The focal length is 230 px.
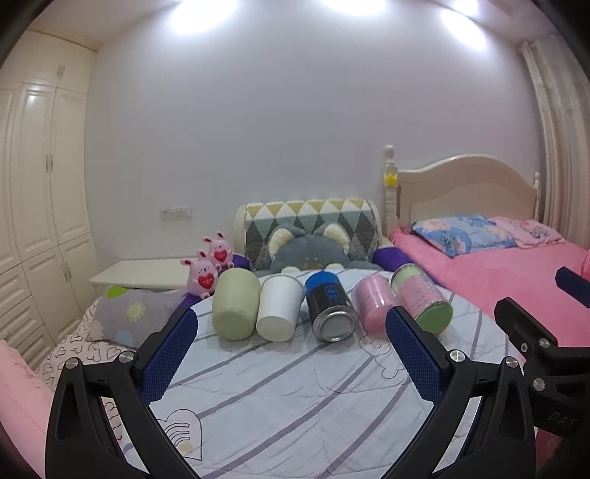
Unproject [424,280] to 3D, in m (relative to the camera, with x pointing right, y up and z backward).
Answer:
(0.201, -0.058, -0.294)

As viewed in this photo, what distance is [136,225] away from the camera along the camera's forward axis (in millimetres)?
1330

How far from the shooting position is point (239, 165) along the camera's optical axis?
119.5 centimetres

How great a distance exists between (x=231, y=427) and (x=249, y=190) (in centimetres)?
118.6

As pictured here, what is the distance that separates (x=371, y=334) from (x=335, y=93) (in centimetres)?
122.1

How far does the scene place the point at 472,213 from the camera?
1175 mm

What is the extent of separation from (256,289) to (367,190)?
1058 mm

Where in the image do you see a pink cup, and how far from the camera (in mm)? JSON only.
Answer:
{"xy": [372, 308], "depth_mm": 281}

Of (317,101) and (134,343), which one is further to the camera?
(317,101)

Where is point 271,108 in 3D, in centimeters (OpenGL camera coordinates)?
(-9.7, 72.7, -108.5)

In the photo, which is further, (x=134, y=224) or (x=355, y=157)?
(x=134, y=224)

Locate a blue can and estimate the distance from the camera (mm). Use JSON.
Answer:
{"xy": [329, 308], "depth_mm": 276}

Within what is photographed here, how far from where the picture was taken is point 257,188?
1.233 metres

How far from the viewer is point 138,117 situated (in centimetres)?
108.6

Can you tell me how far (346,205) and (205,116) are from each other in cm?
94.5

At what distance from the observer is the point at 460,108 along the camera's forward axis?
0.992 m

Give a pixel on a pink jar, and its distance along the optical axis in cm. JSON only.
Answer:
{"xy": [422, 299], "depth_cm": 26.1}

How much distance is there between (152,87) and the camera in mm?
1020

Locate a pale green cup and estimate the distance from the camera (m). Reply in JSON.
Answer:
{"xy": [236, 308], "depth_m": 0.291}

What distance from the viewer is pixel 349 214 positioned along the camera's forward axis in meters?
1.095

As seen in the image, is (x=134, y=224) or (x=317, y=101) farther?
(x=134, y=224)

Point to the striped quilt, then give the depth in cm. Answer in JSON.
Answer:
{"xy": [280, 398], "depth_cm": 20.0}

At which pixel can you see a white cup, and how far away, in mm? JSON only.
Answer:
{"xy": [279, 308], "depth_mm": 294}
